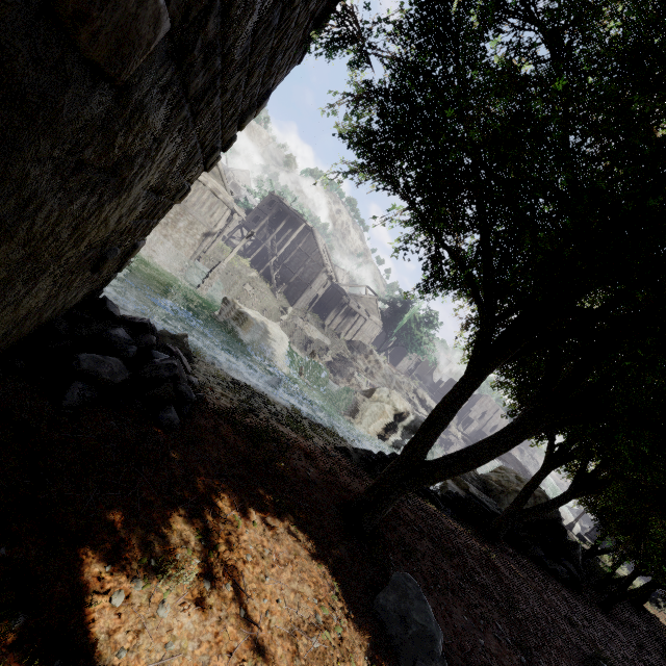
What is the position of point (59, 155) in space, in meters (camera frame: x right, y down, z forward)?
(-1.39, -0.90, 1.70)

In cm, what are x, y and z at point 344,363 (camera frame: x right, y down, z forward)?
(149, 383, 4153)

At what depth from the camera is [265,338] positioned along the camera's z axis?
21781mm

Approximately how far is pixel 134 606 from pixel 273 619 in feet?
4.50

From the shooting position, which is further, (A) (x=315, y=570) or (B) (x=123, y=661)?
(A) (x=315, y=570)

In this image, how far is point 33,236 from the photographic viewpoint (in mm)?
2102

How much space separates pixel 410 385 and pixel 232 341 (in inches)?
1569

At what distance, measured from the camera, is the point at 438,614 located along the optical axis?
5.34 metres

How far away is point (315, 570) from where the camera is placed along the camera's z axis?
4.14 metres

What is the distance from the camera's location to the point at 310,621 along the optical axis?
138 inches

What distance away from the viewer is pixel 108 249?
13.5 ft

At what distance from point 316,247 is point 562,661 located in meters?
39.9

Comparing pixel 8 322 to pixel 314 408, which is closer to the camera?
pixel 8 322

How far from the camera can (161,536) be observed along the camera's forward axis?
10.3 feet

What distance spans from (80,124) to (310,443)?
318 inches

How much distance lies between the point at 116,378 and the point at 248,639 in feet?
11.0

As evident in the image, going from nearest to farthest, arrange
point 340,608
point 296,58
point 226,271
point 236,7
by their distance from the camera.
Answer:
point 236,7
point 340,608
point 296,58
point 226,271

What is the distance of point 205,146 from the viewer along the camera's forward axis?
14.9 ft

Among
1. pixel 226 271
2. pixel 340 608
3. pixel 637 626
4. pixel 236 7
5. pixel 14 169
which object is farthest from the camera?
pixel 226 271

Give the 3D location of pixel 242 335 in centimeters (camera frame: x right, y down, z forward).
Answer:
(-563, 16, 2083)

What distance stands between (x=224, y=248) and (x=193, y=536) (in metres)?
37.6

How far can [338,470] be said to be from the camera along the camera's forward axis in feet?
25.1
